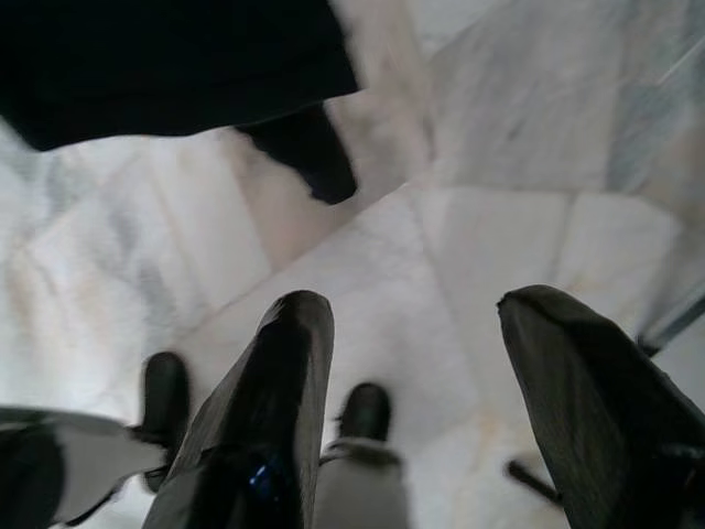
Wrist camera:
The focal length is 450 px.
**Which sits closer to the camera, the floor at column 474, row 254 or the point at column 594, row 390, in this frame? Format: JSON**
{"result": "point at column 594, row 390"}

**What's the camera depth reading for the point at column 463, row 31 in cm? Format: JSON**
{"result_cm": 69.2}

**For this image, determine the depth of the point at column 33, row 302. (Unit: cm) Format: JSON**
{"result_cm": 70.3}

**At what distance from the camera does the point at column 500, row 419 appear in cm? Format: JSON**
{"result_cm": 62.2}

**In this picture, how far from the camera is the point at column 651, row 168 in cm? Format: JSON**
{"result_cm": 64.8}

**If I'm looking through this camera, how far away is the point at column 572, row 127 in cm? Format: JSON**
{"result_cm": 66.2}

